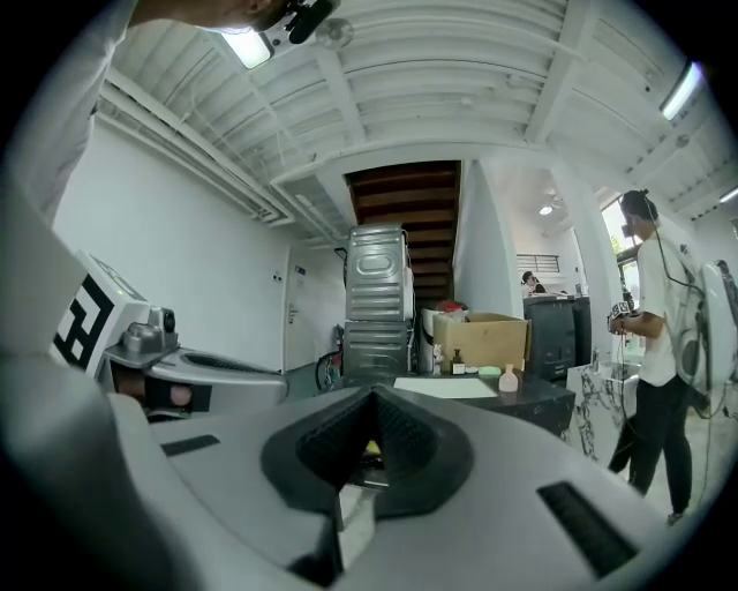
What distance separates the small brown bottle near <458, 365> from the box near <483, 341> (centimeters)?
21.6 centimeters.
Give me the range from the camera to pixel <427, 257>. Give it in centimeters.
239.9 centimeters.
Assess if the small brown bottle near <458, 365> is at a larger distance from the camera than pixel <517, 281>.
Nope.
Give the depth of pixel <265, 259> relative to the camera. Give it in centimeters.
227.2 centimeters.
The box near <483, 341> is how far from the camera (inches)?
35.3 inches.
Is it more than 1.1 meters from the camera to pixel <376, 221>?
Yep.
